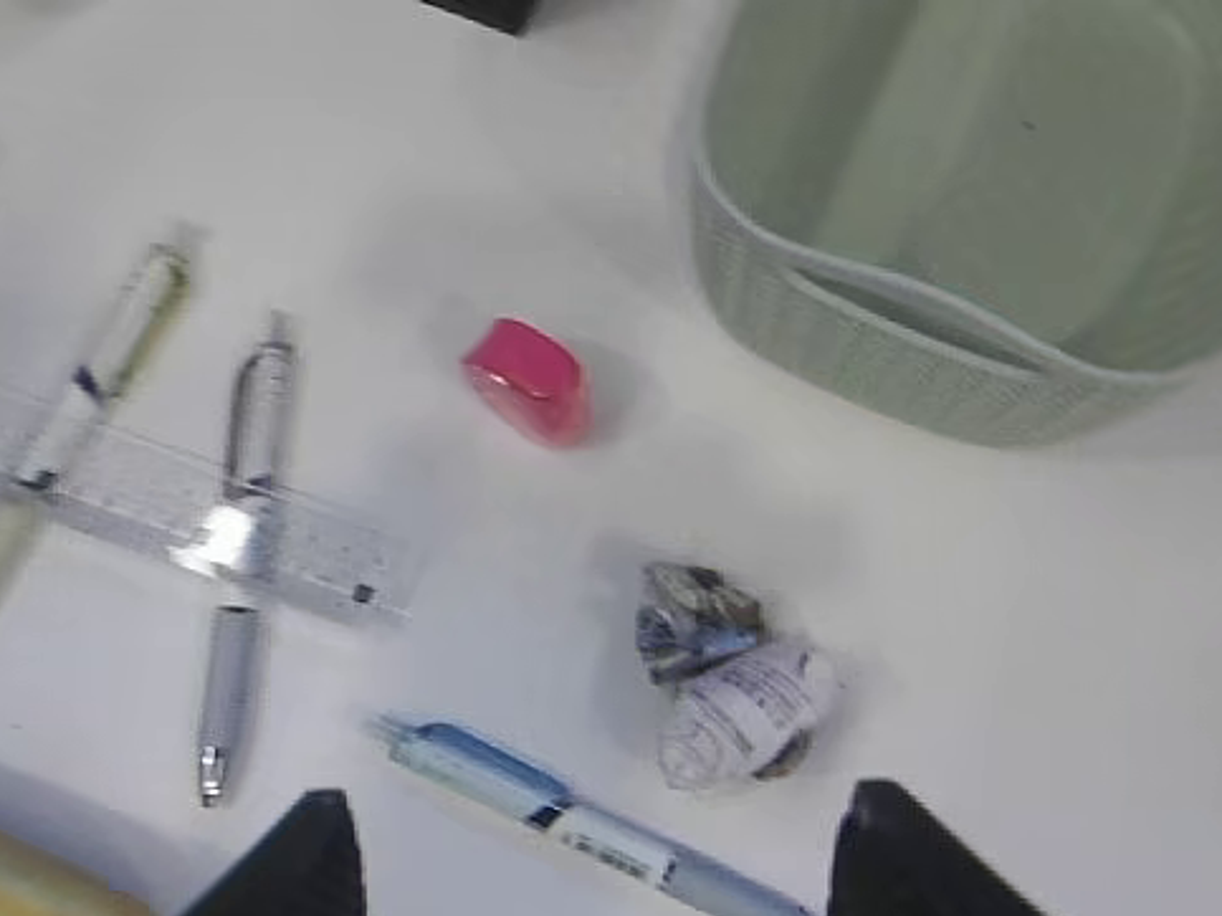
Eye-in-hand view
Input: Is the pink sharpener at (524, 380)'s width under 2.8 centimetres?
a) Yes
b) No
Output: b
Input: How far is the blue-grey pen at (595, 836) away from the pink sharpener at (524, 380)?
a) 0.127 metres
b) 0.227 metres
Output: a
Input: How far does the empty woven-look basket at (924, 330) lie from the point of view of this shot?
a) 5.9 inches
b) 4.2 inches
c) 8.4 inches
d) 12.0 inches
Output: d
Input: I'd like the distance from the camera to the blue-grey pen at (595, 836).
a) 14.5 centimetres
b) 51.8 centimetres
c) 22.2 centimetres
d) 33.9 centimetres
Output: d
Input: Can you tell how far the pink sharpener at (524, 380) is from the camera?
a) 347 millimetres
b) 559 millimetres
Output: a
